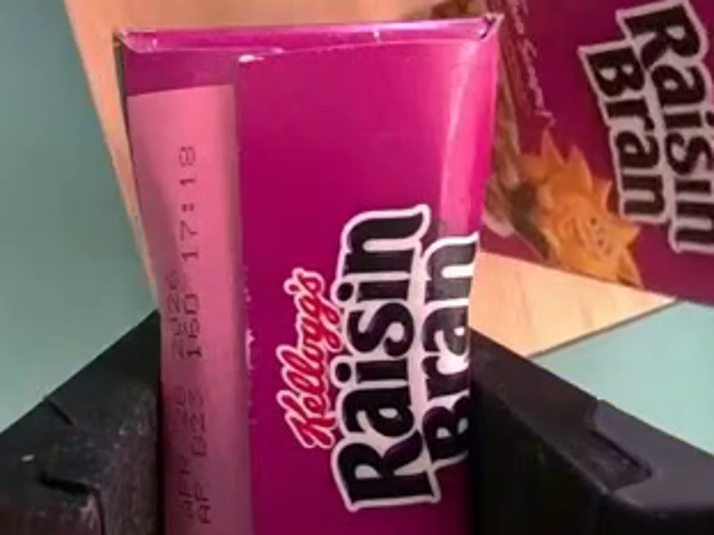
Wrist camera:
the surface at column 5, row 382 distance to camera (centimetres)	24.4
measured depth of the surface at column 175, row 471 (centimetres)	8.0
the surface at column 609, row 334 range from camera (centimetres)	32.0
direct distance the surface at column 5, row 382–the surface at column 609, row 334 (centimetres)	23.2
